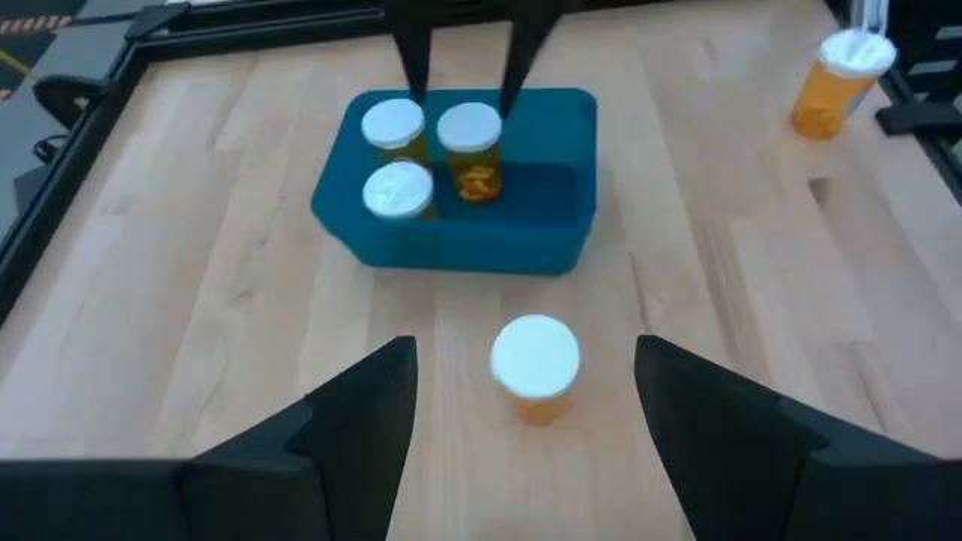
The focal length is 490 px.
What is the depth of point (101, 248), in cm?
40.9
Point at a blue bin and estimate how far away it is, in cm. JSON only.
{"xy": [516, 235], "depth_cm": 29.6}
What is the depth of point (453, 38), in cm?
50.5
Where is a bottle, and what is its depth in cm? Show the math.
Position in the image: (469, 122)
Edge pixels: (469, 102), (471, 202)
Size in pixels = √((471 − 469)² + (202 − 102)²) = 100 px
Real size ≈ 7.4 cm
Distance from the camera = focal length × real size ÷ size in pixels = 490 × 7.4 ÷ 100 = 36.3 cm
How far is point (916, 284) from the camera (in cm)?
31.2
